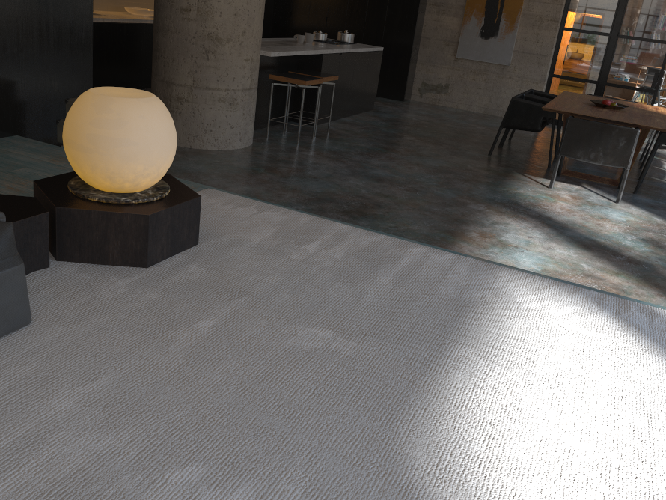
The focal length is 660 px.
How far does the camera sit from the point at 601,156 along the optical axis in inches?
263

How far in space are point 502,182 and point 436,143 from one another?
1.71 m

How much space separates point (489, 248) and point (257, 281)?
2636 millimetres

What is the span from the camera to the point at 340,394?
2.03 m

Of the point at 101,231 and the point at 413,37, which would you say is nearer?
the point at 101,231

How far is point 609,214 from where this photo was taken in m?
6.23

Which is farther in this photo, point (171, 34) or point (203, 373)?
point (171, 34)

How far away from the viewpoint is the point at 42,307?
2293 millimetres

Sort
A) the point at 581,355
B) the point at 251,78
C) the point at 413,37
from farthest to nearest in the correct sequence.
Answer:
the point at 413,37 > the point at 251,78 > the point at 581,355

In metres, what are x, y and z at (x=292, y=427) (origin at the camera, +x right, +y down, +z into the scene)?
(-0.11, 0.49, 1.85)

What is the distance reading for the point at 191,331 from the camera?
2.26m

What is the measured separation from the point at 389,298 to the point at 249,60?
14.6 feet

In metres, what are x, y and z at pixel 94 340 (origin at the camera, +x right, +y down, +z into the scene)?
(-0.77, 0.29, 2.14)

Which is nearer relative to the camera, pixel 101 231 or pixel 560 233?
pixel 101 231

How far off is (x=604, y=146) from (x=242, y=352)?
5562 mm

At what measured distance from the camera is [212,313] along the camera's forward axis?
2407 mm

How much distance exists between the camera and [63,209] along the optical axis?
2570 mm

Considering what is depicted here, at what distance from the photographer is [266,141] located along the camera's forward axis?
7246 mm

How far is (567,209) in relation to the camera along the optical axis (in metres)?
6.22

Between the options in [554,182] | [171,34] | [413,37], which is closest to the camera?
[171,34]

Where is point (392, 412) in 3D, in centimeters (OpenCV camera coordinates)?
(18, 48, 198)

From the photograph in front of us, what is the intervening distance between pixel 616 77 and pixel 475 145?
3.76 metres

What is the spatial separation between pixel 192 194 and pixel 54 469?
61.0 inches
